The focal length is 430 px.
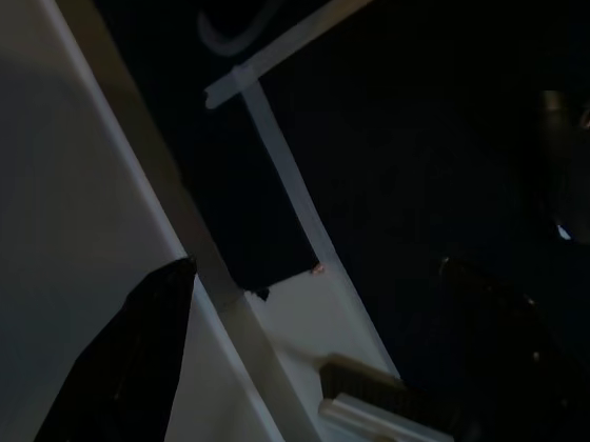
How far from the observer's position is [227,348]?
70.3cm

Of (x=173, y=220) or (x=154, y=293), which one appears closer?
(x=154, y=293)

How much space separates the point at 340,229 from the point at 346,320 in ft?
0.528

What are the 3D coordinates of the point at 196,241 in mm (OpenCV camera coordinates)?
(-164, 34, 717)

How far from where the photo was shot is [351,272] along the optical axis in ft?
2.295

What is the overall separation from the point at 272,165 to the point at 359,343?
0.336 m

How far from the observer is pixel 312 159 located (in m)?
0.661

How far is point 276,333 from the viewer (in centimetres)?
75.9

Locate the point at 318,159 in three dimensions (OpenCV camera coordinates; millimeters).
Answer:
(36, -95, 658)

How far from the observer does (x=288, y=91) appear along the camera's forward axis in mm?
646

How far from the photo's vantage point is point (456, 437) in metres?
0.647

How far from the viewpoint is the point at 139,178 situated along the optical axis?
2.210ft

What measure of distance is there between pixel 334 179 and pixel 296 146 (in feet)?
0.253

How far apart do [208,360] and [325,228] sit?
0.909 ft

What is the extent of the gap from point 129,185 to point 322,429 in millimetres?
538

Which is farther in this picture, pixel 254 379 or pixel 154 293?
pixel 254 379

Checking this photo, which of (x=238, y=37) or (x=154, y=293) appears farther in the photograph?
(x=238, y=37)

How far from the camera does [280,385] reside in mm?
765

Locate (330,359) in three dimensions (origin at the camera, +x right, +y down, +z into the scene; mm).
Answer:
(62, 242, 746)

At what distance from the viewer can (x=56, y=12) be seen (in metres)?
0.668

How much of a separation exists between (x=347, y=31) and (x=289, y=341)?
20.15 inches
